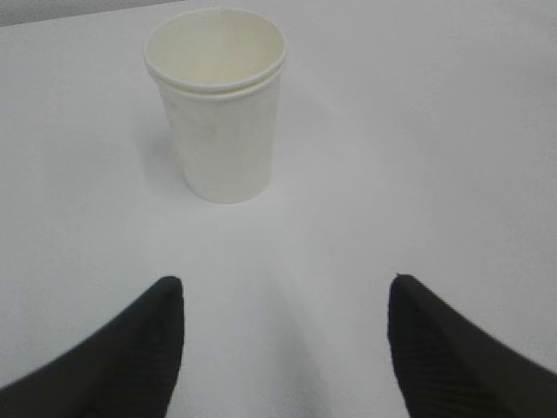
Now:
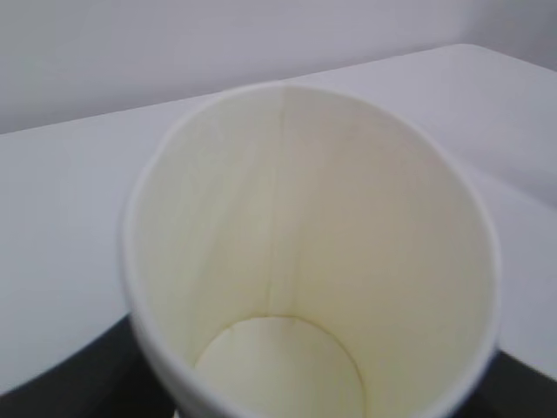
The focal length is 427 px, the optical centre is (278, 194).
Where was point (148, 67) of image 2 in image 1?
out of view
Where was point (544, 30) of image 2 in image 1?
out of view
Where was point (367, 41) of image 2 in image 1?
out of view
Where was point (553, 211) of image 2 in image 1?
out of view
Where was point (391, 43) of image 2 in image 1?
out of view
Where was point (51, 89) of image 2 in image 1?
out of view
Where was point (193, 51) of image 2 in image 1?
out of view
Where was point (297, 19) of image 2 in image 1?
out of view
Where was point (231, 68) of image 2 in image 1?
out of view
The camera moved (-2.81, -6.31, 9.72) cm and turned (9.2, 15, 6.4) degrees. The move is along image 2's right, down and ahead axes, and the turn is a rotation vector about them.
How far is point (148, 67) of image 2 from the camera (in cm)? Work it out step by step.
Same point in image 1: out of view, so can't triangulate
Depth ≈ 39.2 cm
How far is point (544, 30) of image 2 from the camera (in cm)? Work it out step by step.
Same point in image 1: out of view, so can't triangulate
Depth ≈ 66.6 cm
